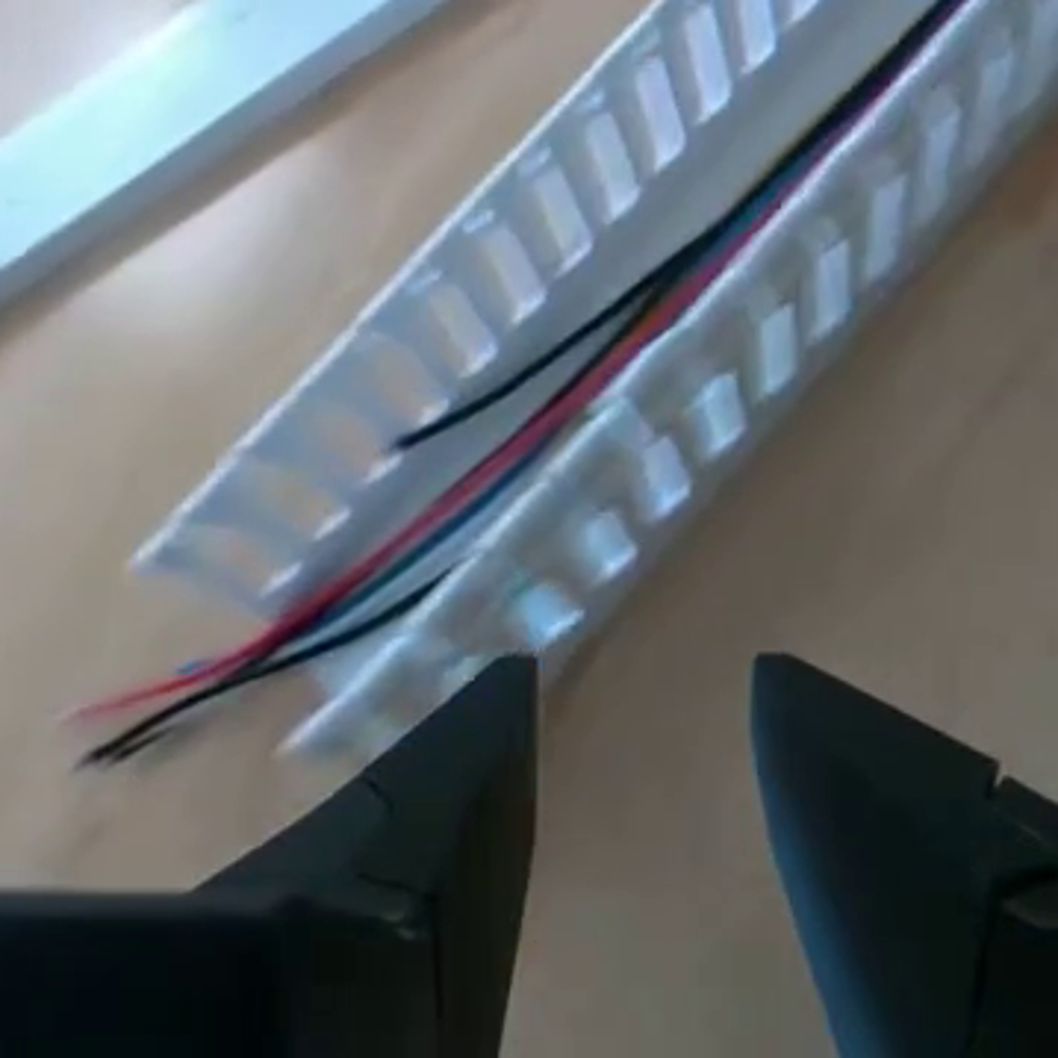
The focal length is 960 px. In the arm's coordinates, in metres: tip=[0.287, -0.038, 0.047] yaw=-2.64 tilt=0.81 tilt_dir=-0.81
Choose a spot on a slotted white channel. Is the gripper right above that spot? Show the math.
Slotted white channel: at (694, 411)
Going straight down, the gripper lands at: (705, 786)
Error right in the picture ≈ 0.006 m
Error up in the picture ≈ 0.056 m
Picture right, in the arm's axes = (cos(yaw), sin(yaw)) = (cos(-2.64), sin(-2.64)) = (-0.877, -0.481)
Picture up, in the arm's axes = (-sin(yaw), cos(yaw)) = (0.481, -0.877)
Move = error right * picture right + error up * picture up = 0.006 * (-0.877, -0.481) + 0.056 * (0.481, -0.877) = (0.022, -0.052) m
Goal = tip + move = (0.287, -0.038) + (0.022, -0.052) = (0.309, -0.090) m
Distance to move = sqrt(0.022^2 + (-0.052)^2) = 0.056 m
Lined up (within 0.02 m)? 0.056 >= 0.02, so no
